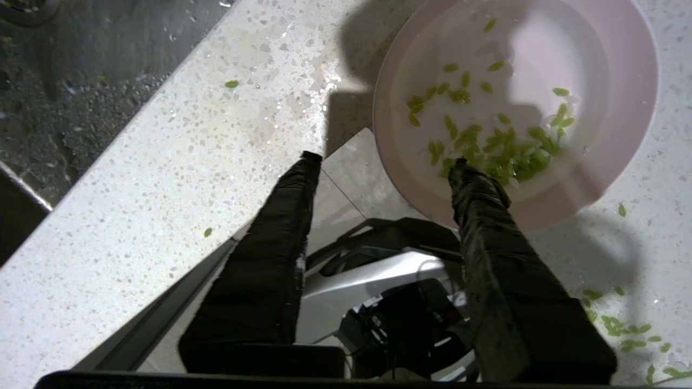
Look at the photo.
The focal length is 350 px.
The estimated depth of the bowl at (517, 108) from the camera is 20.6 cm.
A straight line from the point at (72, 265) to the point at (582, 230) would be 38.6 cm long.
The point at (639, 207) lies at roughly 21.7 cm from the camera.
